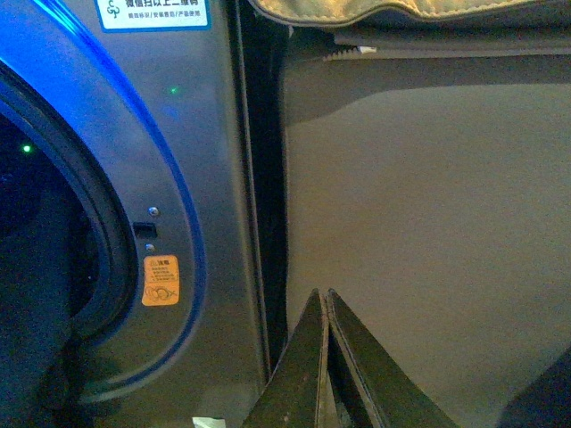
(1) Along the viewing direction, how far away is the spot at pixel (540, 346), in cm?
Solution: Approximately 37.4 cm.
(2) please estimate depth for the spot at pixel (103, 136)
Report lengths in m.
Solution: Approximately 0.259 m.
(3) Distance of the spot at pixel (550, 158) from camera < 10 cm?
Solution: No.
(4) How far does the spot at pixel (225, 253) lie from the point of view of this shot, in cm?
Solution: Approximately 30.8 cm.
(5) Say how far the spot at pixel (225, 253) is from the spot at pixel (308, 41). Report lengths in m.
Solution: Approximately 0.179 m.
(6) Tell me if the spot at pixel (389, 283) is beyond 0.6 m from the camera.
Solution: No.
